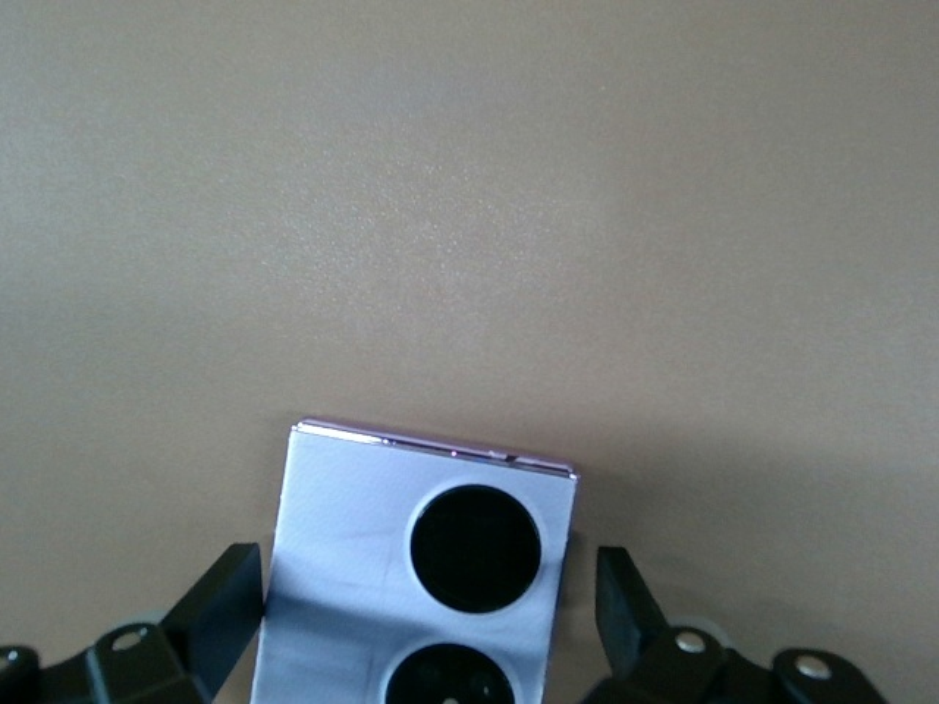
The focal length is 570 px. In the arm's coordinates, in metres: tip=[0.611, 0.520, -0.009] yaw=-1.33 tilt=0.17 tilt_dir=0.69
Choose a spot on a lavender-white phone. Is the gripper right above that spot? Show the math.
Lavender-white phone: at (420, 563)
Spot straight below the gripper: (435, 561)
Offset right in the image ≈ -0.001 m
Offset up in the image ≈ 0.006 m
Image right, in the arm's axes = (cos(yaw), sin(yaw)) = (cos(-1.33), sin(-1.33)) = (0.238, -0.971)
Image up, in the arm's axes = (-sin(yaw), cos(yaw)) = (0.971, 0.238)
Move = offset right × image right + offset up × image up = -0.001 × (0.238, -0.971) + 0.006 × (0.971, 0.238) = (0.006, 0.002) m
Target = tip + move = (0.611, 0.520) + (0.006, 0.002) = (0.617, 0.522) m
Length of the move = √(0.006² + 0.002²) = 0.006 m
Lined up (within 0.02 m)? 0.006 < 0.02, so yes
